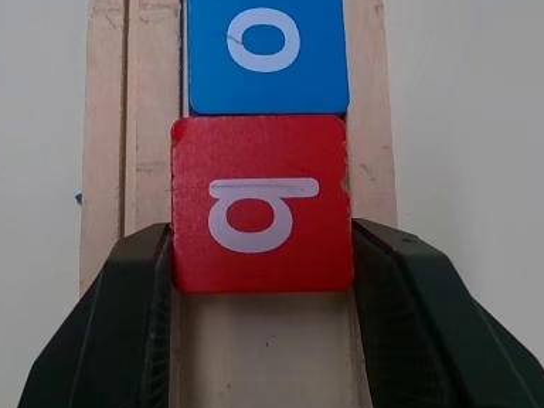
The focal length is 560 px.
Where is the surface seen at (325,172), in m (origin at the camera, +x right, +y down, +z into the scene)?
(0.009, -0.006, 0.098)

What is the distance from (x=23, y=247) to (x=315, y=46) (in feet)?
0.250

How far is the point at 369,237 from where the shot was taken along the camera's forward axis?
92 mm

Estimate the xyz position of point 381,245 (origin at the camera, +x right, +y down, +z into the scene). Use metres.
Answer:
(0.016, 0.006, 0.087)

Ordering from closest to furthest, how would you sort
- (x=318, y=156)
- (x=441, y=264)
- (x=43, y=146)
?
(x=441, y=264) → (x=318, y=156) → (x=43, y=146)

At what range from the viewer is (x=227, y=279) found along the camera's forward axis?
0.091 m

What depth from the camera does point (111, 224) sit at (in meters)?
0.106

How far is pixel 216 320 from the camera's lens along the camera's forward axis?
0.325 ft

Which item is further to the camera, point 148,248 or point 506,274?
point 506,274

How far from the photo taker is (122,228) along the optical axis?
10.4 cm

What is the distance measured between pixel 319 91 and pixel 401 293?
50 millimetres

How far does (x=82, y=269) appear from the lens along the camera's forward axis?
0.336 ft

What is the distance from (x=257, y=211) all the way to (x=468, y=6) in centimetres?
8.4

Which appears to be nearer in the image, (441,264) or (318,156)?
(441,264)

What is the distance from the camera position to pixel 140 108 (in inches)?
4.50

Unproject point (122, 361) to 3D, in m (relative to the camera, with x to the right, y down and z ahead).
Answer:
(-0.017, 0.018, 0.063)

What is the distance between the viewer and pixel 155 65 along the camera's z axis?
0.380 ft

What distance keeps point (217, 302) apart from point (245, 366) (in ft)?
0.043

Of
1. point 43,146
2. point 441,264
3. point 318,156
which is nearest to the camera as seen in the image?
point 441,264

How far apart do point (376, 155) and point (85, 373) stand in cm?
8.0

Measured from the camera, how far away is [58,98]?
0.120m

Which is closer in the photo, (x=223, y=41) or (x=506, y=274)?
(x=223, y=41)

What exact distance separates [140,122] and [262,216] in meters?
0.037
